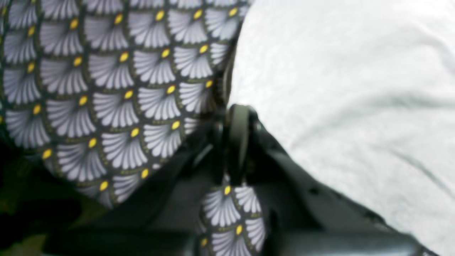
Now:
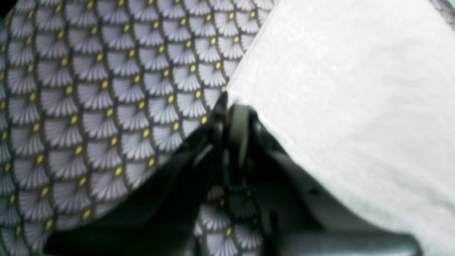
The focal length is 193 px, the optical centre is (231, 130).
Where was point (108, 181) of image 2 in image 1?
[146, 25]
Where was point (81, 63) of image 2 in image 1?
out of view
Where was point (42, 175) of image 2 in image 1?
[70, 5]
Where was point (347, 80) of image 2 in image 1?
out of view
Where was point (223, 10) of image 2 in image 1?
out of view
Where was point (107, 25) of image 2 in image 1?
out of view
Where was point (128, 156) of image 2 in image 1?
[171, 2]
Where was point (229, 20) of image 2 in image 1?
out of view
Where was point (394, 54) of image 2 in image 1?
out of view
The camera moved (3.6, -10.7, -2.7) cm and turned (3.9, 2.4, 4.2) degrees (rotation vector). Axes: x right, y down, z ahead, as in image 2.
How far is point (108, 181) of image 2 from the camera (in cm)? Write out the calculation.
Match in image 1: (146, 25)
Lens distortion: small
With the camera's turn undone = (146, 25) rotated by (-3.9, -2.4, -4.2) degrees = (132, 46)
Disparity in y = 46 - 181 = -135 px
Pixels from centre = 46 - 130 = -84 px
Depth = (focal length · move down - pixels from centre · move ahead) / disparity = (193 · (-10.7) - (-84) · (-2.7)) / (-135) = (-2065.1 - 226.8) / (-135) = -2291.9 / (-135) = 17.0 cm
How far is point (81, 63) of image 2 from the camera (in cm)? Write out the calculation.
Match in image 1: out of view, so can't triangulate
Estimated depth ≈ 18.2 cm
